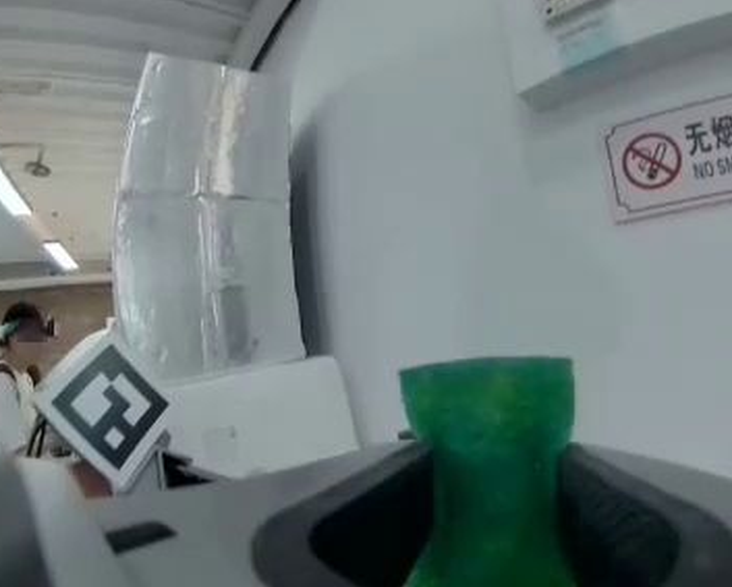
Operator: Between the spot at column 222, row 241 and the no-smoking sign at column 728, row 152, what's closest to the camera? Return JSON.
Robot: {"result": "no-smoking sign at column 728, row 152"}
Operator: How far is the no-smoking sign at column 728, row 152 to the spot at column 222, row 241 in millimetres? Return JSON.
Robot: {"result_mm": 815}
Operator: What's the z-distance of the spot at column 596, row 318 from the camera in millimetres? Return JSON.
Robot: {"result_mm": 281}
